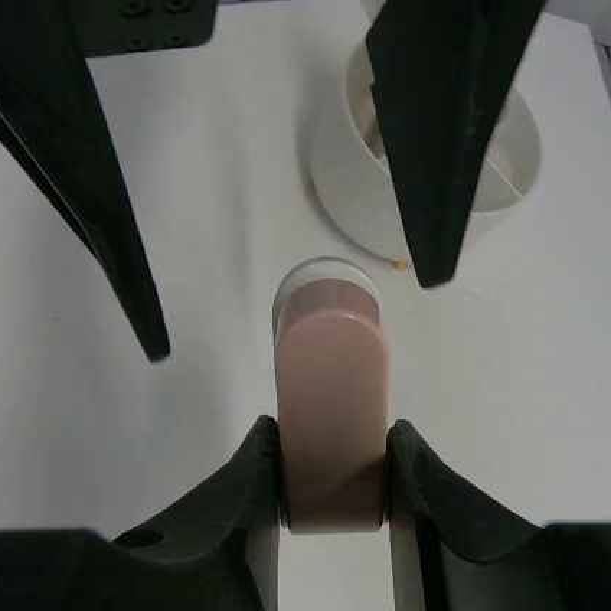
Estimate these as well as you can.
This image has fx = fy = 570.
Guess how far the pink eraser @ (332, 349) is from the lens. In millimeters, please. 105 millimeters.
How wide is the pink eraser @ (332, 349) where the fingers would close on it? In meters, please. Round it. 0.02 meters.
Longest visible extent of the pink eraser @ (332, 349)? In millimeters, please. 62 millimeters.
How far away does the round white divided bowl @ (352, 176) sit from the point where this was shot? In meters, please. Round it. 0.36 meters.
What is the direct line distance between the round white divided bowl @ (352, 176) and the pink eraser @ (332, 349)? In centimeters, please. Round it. 27 centimeters.
